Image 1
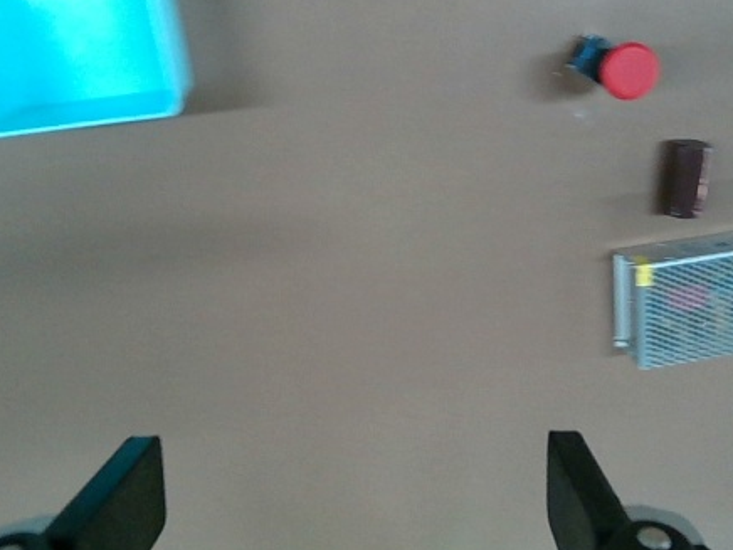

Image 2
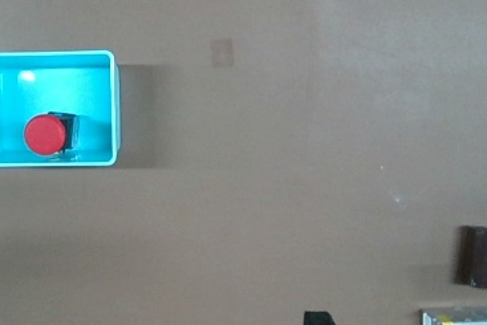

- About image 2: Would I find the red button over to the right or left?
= left
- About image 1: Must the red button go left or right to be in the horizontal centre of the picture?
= left
